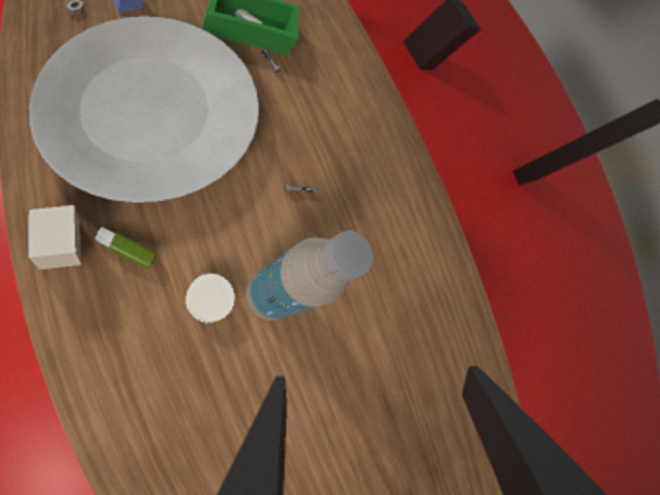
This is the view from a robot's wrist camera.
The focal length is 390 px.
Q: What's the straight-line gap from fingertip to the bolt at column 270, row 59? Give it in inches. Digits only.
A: 17.1
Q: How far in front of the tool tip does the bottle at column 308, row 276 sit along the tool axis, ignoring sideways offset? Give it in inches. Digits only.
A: 5.1
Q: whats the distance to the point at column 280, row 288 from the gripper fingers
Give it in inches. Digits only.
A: 6.5
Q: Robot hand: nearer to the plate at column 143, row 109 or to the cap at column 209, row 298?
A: cap
